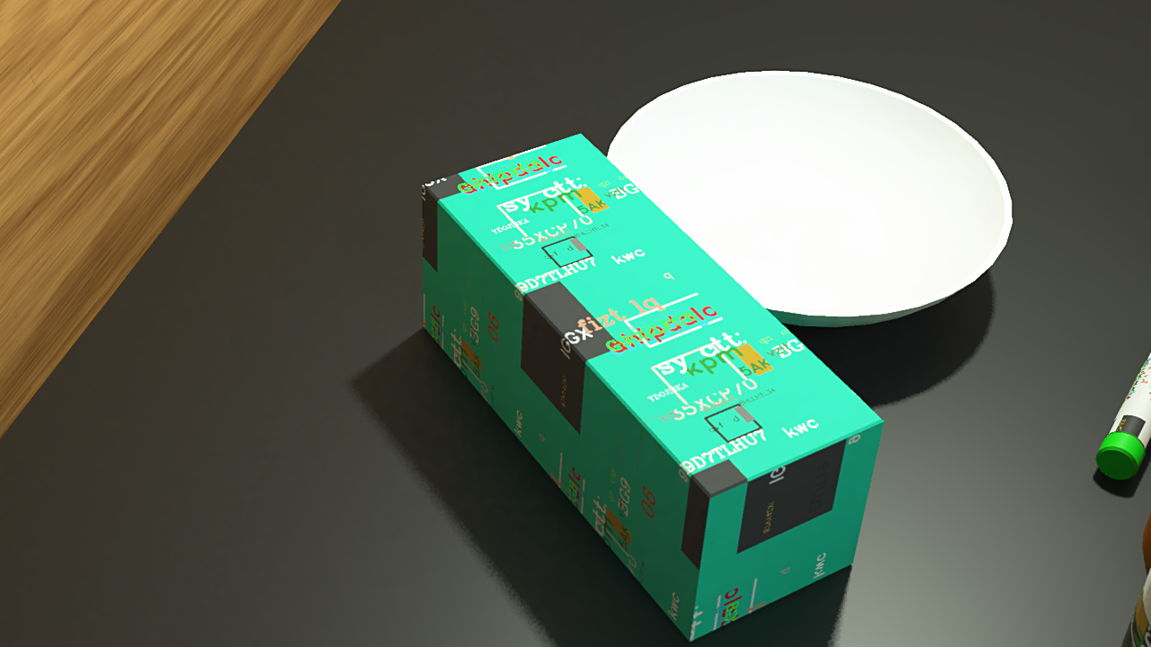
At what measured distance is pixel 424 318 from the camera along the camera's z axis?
0.746 metres

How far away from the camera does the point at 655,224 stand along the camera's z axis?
0.692 meters

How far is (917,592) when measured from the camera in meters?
0.657

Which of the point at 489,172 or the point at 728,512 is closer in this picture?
the point at 728,512

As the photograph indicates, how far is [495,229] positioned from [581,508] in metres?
0.107

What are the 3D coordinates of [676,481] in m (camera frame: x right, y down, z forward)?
(0.033, 0.051, 0.603)

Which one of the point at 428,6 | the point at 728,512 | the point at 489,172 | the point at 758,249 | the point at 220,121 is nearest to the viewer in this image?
the point at 728,512

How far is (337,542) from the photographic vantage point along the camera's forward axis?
0.661 meters

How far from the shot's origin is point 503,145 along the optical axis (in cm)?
84.9

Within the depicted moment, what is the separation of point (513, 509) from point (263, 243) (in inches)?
7.26

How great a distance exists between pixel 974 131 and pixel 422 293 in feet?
0.934

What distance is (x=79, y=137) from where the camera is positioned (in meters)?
1.014

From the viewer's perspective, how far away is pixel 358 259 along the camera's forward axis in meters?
0.781

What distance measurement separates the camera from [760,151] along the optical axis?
837mm

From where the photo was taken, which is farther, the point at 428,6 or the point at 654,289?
the point at 428,6

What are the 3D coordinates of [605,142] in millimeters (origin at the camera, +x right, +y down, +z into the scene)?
(14, -83, 854)

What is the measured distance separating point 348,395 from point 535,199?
0.106 metres
